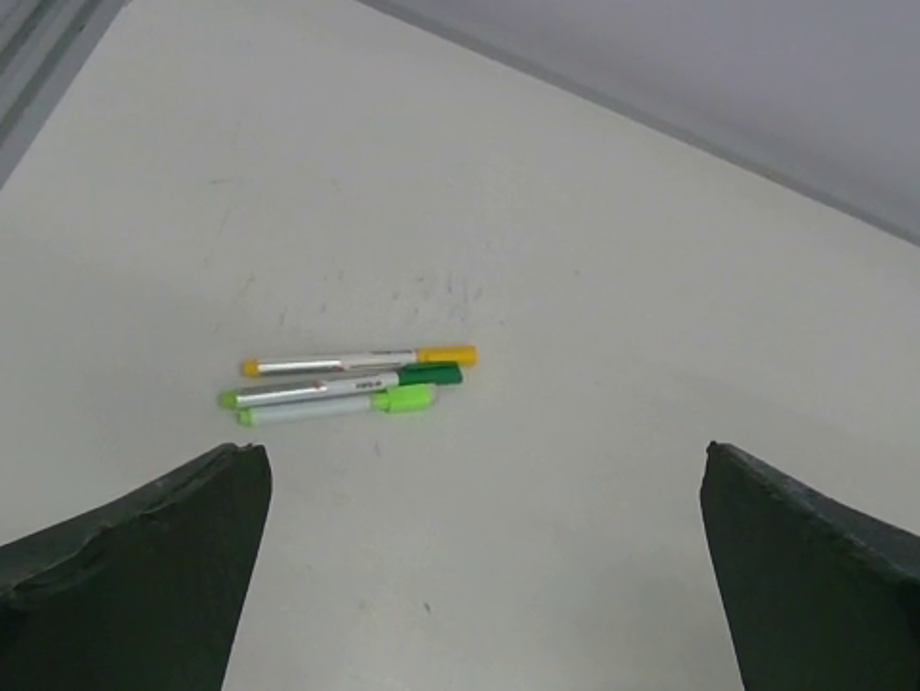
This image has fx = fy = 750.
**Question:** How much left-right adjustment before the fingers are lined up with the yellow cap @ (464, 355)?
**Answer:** 12 mm left

